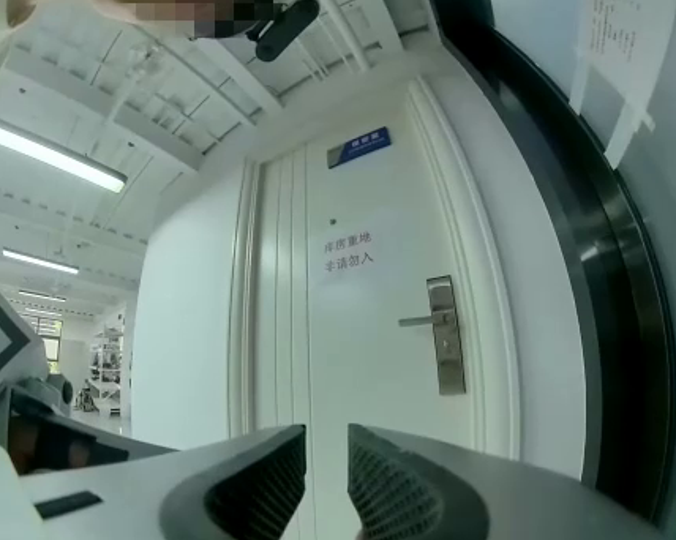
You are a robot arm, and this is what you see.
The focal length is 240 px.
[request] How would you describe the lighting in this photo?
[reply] The scene is brightly and fairly evenly lit, with lit tube-shaped lights visible overhead on the left.
[request] which one closer to camera, point (400, 343) or point (515, 333)? Reply in plain English.
[reply] It's point (515, 333).
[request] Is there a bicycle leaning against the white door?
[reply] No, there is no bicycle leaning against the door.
[request] Camera distance of the door at (345, 368)? A rough figure will do. Reply in plain English.
[reply] Close to 28 in.
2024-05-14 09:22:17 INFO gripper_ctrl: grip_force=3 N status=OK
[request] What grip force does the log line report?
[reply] The log line reports a grip force of 3 N.
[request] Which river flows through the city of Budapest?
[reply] The Danube flows through Budapest.
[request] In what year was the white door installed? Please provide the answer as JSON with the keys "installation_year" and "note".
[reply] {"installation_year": null, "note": "The photo does not show when the door was installed, so the year cannot be determined."}
